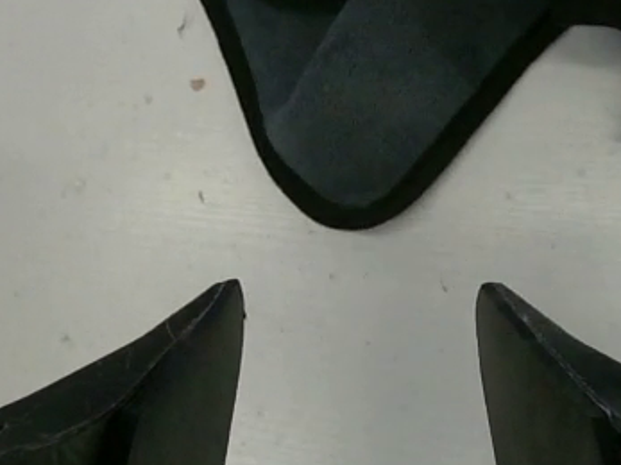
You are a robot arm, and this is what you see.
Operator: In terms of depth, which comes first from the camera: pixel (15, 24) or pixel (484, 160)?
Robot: Pixel (484, 160)
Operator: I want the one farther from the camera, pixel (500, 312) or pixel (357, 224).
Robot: Pixel (357, 224)
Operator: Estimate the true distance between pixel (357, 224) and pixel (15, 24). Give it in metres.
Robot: Roughly 0.197 m
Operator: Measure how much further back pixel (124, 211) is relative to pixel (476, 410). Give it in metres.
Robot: Roughly 0.054 m
